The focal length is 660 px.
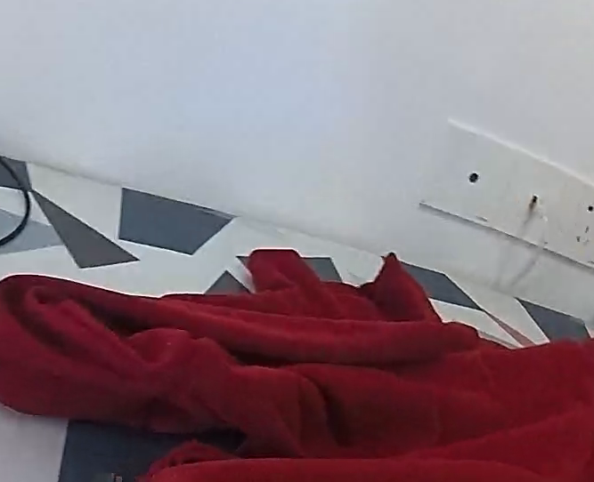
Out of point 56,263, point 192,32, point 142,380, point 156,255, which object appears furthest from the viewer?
point 192,32

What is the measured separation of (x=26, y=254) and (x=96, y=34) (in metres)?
0.230

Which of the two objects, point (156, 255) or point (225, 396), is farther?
point (156, 255)

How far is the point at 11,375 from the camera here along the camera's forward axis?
0.292 metres

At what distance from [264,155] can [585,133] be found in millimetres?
348

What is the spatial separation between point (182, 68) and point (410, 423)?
37.3 centimetres

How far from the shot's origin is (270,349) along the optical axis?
0.354m

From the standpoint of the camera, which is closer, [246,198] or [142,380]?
[142,380]

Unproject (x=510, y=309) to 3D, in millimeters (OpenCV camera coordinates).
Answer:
(227, 65, 672)

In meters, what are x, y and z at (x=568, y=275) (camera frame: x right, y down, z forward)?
(0.317, 0.030, 0.725)

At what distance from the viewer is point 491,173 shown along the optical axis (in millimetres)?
663

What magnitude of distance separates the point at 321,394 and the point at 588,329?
50.7cm

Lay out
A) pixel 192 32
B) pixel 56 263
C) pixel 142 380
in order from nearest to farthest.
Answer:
pixel 142 380 < pixel 56 263 < pixel 192 32

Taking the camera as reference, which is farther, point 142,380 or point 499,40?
point 499,40

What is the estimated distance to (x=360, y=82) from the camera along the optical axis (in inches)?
23.97

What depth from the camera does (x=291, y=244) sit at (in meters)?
0.608

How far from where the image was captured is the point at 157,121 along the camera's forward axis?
1.936 feet

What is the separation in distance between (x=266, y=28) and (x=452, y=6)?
179 millimetres

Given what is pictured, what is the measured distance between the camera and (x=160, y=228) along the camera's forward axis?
54.6cm

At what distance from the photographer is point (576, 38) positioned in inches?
24.51

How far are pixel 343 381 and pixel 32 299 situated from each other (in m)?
0.168

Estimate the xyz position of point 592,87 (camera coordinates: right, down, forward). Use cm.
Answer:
(31.9, -16.7, 64.5)

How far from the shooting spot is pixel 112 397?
11.76 inches
